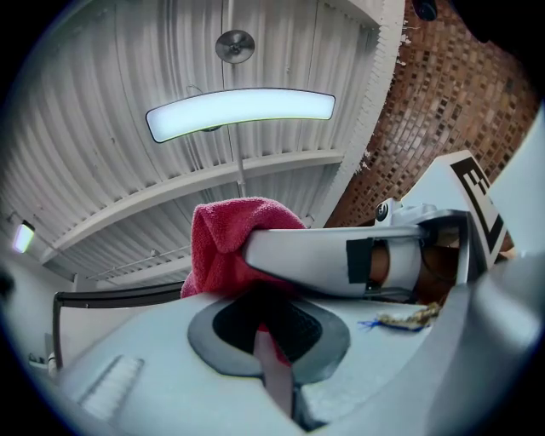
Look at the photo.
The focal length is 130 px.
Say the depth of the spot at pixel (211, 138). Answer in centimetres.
The camera is separated from the spot at pixel (211, 138) by 92.3 cm.
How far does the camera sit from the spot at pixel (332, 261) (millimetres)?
The camera is separated from the spot at pixel (332, 261) by 68 mm.
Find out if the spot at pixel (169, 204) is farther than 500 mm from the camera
yes
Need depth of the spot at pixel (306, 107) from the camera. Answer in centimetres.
Relative to the camera, the spot at pixel (306, 107) sits at a depth of 66.6 cm.
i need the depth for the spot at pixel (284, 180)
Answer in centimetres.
The spot at pixel (284, 180) lies at roughly 159.0 cm from the camera.
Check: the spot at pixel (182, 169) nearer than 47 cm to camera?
no
